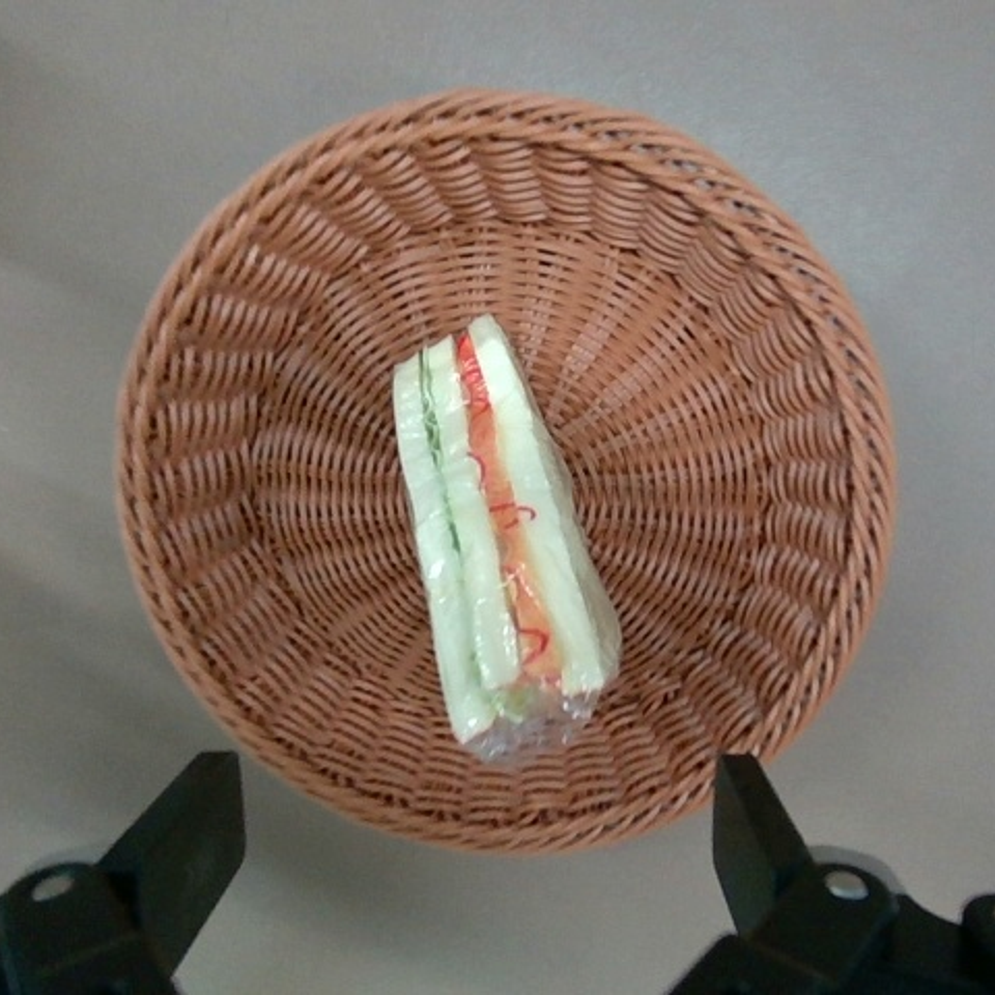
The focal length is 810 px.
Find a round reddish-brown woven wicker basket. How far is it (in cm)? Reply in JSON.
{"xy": [270, 293], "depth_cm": 31.0}
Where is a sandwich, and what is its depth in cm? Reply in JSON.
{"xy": [500, 544], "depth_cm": 25.8}
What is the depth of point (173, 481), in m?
0.317
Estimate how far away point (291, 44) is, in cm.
31.2
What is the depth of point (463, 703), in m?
0.240
